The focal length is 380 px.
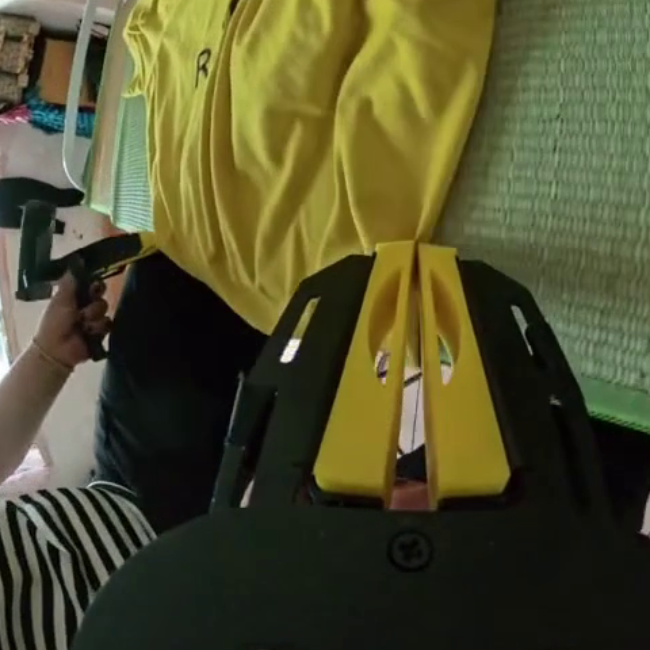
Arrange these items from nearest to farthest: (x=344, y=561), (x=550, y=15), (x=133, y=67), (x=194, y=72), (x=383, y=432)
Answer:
1. (x=344, y=561)
2. (x=383, y=432)
3. (x=550, y=15)
4. (x=194, y=72)
5. (x=133, y=67)

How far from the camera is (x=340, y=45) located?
6.71 inches

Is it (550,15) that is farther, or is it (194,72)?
(194,72)

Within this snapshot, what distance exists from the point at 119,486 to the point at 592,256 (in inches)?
19.14

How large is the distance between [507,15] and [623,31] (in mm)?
57

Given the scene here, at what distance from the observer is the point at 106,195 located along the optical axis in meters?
0.762

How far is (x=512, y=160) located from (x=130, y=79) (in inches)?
30.44

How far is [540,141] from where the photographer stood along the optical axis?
12.9 centimetres

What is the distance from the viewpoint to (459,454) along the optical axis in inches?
2.56

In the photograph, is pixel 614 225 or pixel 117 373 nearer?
pixel 614 225

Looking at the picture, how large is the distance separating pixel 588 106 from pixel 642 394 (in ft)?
0.417

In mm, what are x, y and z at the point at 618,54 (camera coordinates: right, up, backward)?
(113, 106, -93)

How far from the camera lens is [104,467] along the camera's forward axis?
42.6 cm

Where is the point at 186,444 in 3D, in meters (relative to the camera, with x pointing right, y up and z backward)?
(-0.155, -0.133, -0.406)

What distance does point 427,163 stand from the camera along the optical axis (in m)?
0.158

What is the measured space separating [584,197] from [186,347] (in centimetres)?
42.7

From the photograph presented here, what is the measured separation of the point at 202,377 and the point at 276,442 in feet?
1.290

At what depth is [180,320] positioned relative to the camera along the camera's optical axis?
1.478 feet

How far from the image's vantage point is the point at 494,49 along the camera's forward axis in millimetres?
131

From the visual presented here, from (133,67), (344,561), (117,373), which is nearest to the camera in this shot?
(344,561)

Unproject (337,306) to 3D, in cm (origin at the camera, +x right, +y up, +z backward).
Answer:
(0.3, 0.4, -9.5)

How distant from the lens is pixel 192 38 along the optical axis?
0.373m
